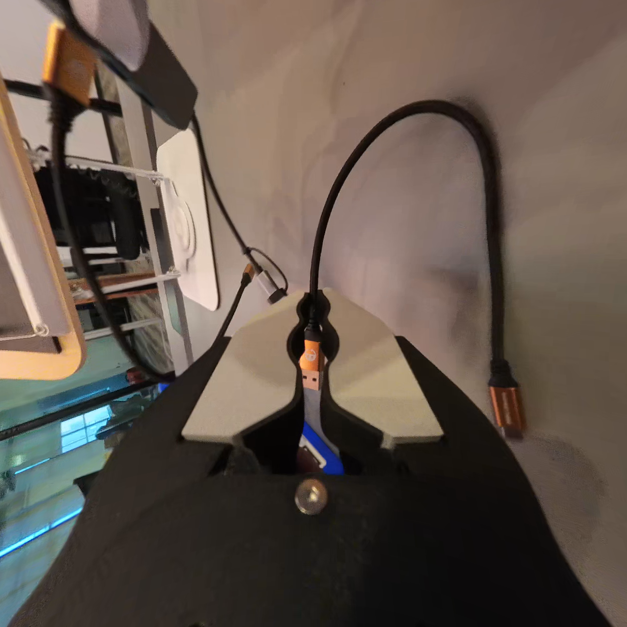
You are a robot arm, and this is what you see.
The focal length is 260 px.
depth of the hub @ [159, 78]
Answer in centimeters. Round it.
About 13 cm
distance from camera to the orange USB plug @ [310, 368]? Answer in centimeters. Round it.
About 13 cm
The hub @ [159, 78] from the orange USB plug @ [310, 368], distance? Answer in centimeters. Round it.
About 16 cm
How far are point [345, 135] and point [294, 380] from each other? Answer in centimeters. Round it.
About 16 cm
